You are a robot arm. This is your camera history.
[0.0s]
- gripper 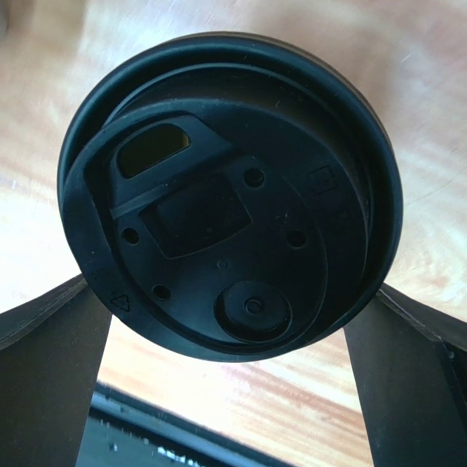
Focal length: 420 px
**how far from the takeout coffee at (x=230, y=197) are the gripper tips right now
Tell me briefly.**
Something like 63 mm.

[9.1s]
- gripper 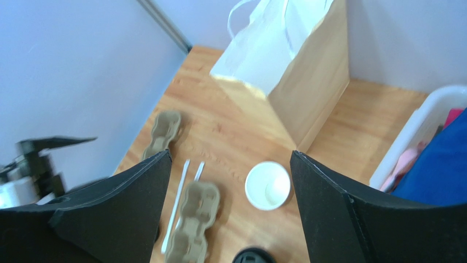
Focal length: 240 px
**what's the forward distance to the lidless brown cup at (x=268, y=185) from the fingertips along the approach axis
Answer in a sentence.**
I'd say 124 mm.

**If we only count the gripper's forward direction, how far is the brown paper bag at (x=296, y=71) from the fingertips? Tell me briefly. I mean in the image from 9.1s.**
Something like 189 mm.

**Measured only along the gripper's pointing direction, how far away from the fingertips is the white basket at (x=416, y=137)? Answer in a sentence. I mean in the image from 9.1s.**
The white basket at (x=416, y=137) is 141 mm ahead.

